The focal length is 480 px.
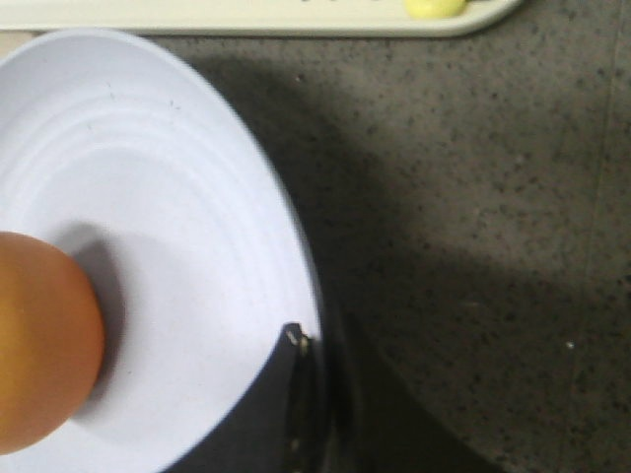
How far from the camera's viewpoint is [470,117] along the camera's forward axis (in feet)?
0.56

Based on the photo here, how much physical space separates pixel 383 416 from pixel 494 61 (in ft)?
0.45

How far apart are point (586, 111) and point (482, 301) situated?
0.07 meters

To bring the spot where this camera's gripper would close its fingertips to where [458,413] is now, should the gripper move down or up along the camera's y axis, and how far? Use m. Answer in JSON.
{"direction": "down", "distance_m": 0.030}

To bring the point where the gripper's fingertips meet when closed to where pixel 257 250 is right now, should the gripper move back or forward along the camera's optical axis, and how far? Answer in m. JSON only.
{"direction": "forward", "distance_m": 0.028}

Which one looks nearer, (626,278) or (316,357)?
(316,357)

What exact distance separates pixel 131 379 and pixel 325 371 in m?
0.11

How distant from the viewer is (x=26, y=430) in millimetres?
154

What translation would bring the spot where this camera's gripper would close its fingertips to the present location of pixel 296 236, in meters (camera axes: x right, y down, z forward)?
(-0.007, -0.029, -0.005)

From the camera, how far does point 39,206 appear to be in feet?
0.66

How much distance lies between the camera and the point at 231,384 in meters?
0.15

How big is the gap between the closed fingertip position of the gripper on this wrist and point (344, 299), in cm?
6.3

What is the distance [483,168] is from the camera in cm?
16.6

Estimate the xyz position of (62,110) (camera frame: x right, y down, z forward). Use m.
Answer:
(-0.094, -0.043, 0.185)

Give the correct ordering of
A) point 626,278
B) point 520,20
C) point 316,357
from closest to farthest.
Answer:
1. point 316,357
2. point 626,278
3. point 520,20

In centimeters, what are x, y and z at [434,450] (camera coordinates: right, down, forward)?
(1.6, 3.0, 6.5)

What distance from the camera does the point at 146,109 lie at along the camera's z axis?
0.544 feet

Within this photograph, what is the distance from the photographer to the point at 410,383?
0.544ft

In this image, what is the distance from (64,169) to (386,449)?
17.6cm

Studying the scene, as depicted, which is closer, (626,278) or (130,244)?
(626,278)

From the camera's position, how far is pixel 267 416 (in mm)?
76

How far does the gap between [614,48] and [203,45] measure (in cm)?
15.8

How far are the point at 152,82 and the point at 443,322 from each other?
12.4 centimetres

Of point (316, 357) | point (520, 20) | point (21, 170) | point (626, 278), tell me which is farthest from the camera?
point (21, 170)

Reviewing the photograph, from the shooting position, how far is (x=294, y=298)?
0.13 metres

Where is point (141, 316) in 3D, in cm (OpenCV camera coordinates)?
(-6.2, 3.3, 17.8)

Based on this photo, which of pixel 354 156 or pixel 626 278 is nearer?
pixel 626 278
